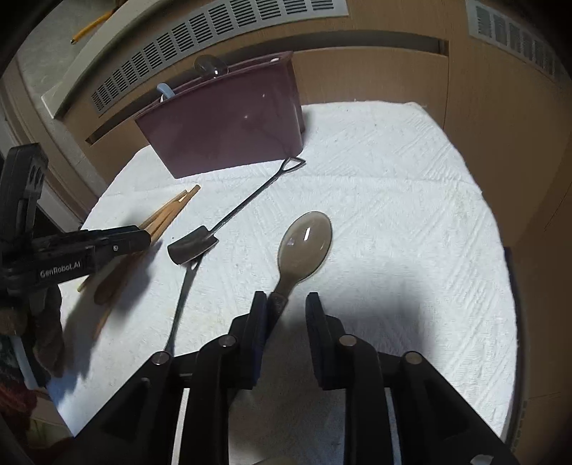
Q: depth from camera for the thin dark utensil handle located at (182, 300)
(A) 96 millimetres (B) 148 millimetres
A: B
Q: Let me know the depth of the surface at (246, 112).
(A) 83 millimetres (B) 175 millimetres
A: B
Q: Depth-wise, how much farther is the small shovel-shaped spoon located at (232, 214) than the metal spoon located at (304, 246)?
(A) 22 millimetres (B) 96 millimetres (C) 46 millimetres
A: C
Q: Give the depth of the surface at (109, 197) relative to the camera.
(A) 189 millimetres (B) 309 millimetres (C) 506 millimetres
A: B
Q: farther from camera: the surface at (311, 139) or the surface at (136, 351)?
(A) the surface at (311, 139) (B) the surface at (136, 351)
A: A
Q: What's the depth to the surface at (438, 285)?
(A) 108 millimetres (B) 68 millimetres
A: A
